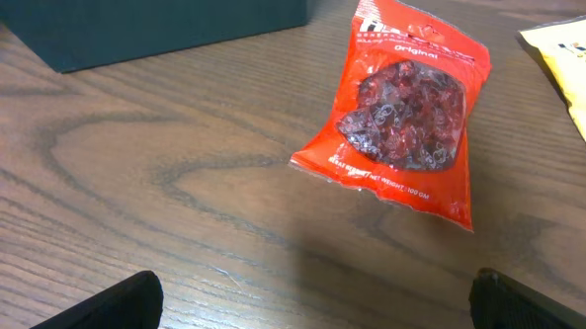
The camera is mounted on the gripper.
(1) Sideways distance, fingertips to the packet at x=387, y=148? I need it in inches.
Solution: 1.7 inches right
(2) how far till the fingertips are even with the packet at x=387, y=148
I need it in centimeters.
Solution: about 11.0 centimeters
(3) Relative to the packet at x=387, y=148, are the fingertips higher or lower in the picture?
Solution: lower
